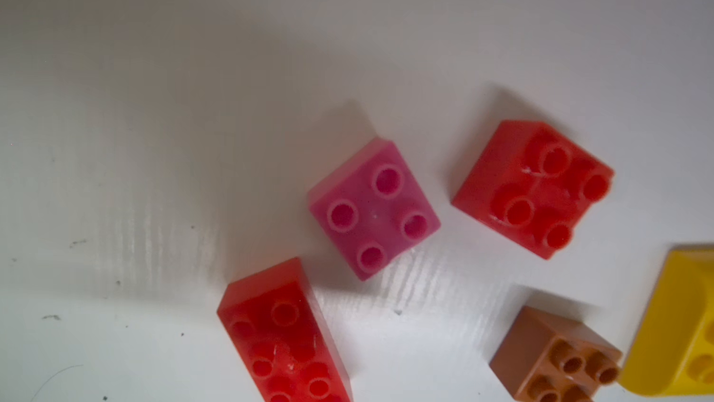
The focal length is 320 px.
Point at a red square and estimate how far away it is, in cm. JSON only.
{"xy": [532, 186], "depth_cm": 9.8}
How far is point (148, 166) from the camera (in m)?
0.112
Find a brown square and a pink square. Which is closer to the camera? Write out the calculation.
Brown square: pixel (556, 359), depth: about 12.1 cm
Pink square: pixel (374, 209), depth: about 10.0 cm
Compare the depths: 10.0 < 12.1
Closer: pink square
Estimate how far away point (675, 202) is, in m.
0.122
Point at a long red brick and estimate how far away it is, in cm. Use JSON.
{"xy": [285, 349], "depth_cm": 11.7}
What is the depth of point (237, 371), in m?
0.143
